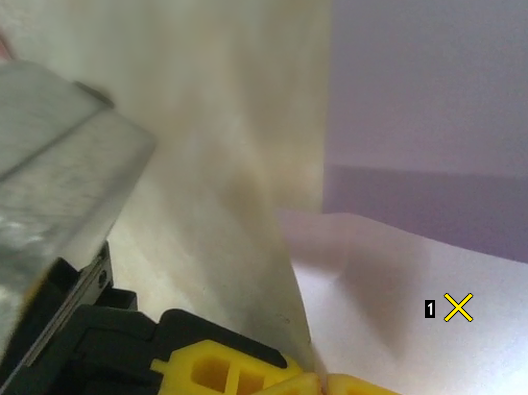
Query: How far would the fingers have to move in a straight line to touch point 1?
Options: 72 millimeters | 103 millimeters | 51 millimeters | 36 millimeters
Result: 36 millimeters
